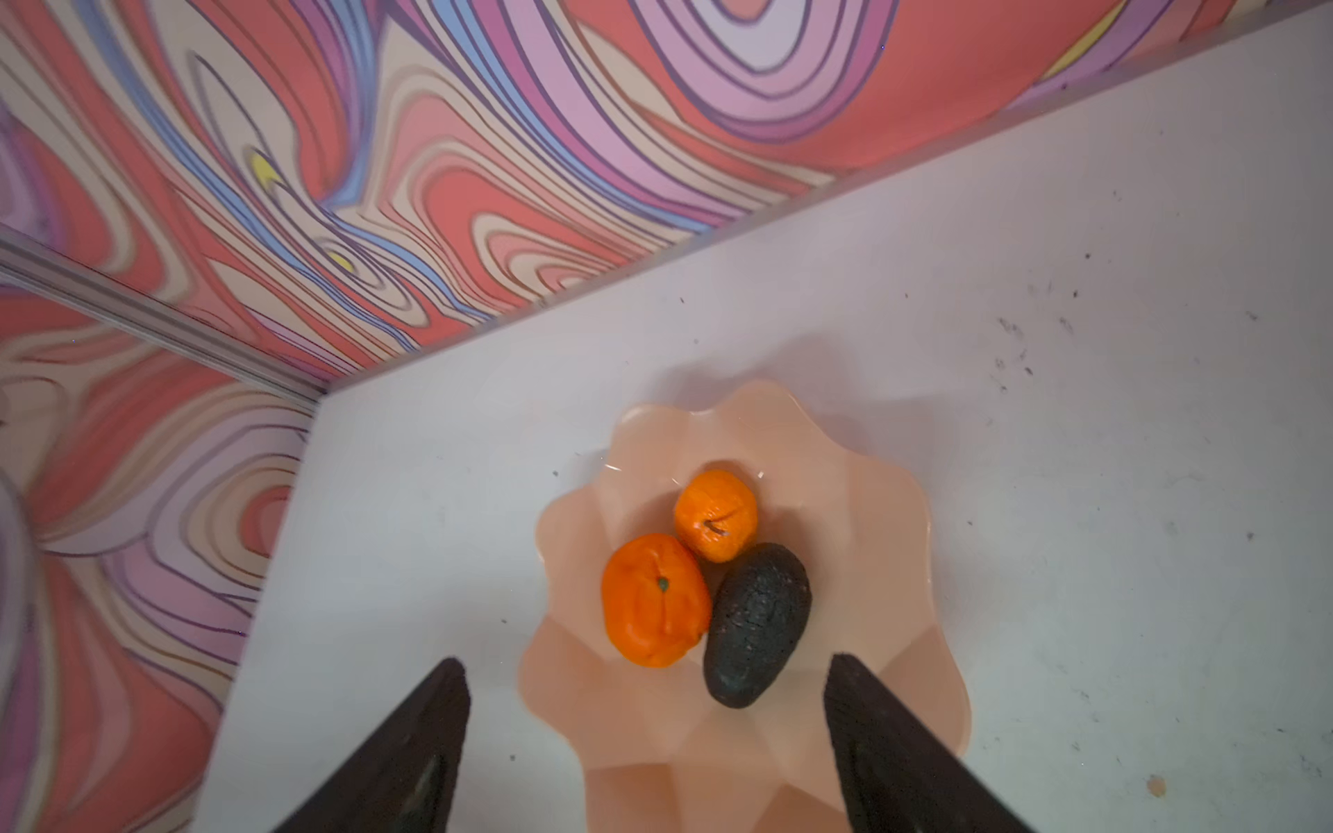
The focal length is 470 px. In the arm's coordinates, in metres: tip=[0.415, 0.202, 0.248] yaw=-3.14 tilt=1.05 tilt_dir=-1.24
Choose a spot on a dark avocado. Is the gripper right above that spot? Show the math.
Dark avocado: at (757, 624)
Where the gripper would land: (830, 680)
Error right in the picture ≈ -0.024 m
Error up in the picture ≈ 0.026 m
Picture right, in the arm's axes = (cos(yaw), sin(yaw)) = (cos(-3.14), sin(-3.14)) = (-1.000, -0.002)
Picture up, in the arm's axes = (-sin(yaw), cos(yaw)) = (0.002, -1.000)
Move = error right · picture right + error up · picture up = -0.024 · (-1.000, -0.002) + 0.026 · (0.002, -1.000) = (0.024, -0.026) m
Goal = tip + move = (0.415, 0.202) + (0.024, -0.026) = (0.439, 0.176) m
Distance to move = √(0.024² + (-0.026)²) = 0.035 m
Lined up (within 0.02 m)? 0.035 ≥ 0.02, so no
